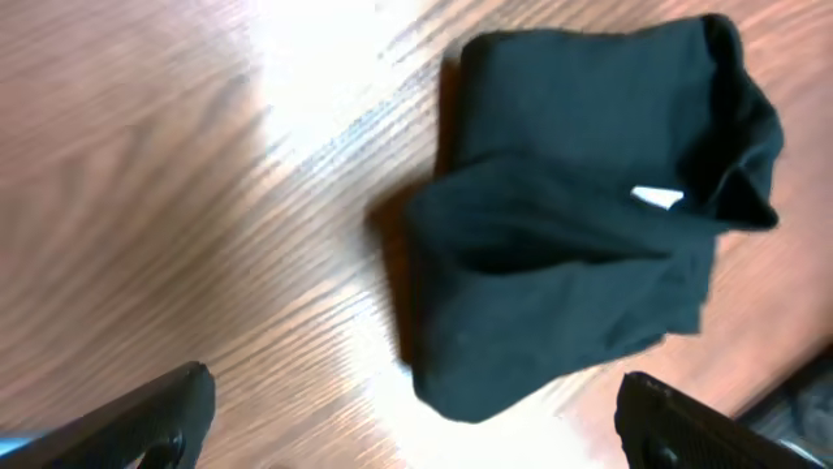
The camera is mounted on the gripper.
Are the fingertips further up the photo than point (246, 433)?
yes

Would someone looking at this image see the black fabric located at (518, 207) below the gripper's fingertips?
no

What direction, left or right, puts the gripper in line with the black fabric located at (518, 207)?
right

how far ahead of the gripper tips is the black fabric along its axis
14.8 cm

